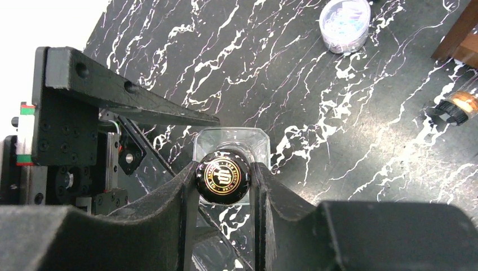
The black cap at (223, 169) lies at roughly 5 inches from the camera.
